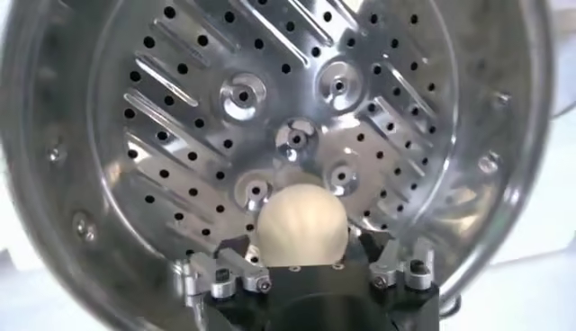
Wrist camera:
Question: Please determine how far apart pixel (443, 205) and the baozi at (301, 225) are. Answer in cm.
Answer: 13.1 centimeters

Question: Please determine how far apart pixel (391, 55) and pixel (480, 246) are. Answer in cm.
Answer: 15.7 centimeters

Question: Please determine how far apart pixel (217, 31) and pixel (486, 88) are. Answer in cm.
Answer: 19.7 centimeters

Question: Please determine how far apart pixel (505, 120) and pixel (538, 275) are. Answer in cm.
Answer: 44.0 centimeters

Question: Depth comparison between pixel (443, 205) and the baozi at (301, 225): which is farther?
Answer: Pixel (443, 205)

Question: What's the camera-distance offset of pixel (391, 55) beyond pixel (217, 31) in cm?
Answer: 3.1 centimeters

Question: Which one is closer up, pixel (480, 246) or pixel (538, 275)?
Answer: Pixel (480, 246)

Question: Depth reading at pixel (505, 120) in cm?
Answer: 21.2 centimeters

